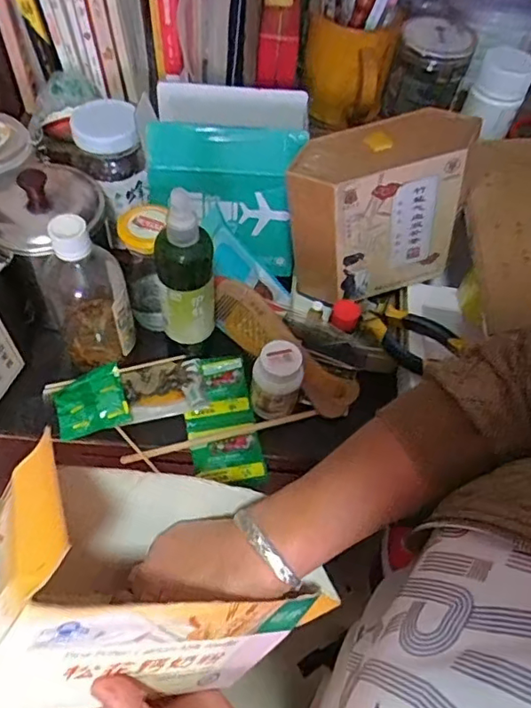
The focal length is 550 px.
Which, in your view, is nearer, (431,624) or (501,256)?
(431,624)

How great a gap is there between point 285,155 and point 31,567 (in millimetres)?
473

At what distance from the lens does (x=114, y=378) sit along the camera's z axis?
1.875 ft

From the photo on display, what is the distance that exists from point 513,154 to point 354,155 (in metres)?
0.22

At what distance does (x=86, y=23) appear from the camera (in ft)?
2.20

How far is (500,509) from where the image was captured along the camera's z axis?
0.28 meters

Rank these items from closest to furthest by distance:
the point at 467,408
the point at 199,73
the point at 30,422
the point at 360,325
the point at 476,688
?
the point at 476,688 → the point at 467,408 → the point at 30,422 → the point at 360,325 → the point at 199,73

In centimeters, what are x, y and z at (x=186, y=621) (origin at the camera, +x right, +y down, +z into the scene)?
(-4.3, 14.7, 29.2)

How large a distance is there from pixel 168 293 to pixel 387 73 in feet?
1.40

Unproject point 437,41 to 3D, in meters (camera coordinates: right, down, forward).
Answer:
(0.202, -0.367, 0.688)

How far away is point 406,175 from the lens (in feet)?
1.74

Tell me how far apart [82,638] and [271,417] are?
330mm

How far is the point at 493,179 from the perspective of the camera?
624 millimetres

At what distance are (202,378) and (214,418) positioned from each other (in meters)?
0.04

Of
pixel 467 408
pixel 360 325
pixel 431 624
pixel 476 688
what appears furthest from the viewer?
pixel 360 325

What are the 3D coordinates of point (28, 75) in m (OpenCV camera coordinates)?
(-0.308, -0.359, 0.742)

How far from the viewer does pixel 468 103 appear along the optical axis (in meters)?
0.68

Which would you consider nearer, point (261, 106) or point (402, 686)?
point (402, 686)

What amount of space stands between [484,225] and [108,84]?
0.49 meters

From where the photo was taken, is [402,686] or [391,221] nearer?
[402,686]

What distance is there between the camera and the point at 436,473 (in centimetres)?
32.7

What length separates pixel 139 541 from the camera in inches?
15.06

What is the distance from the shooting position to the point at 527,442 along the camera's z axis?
1.026 feet
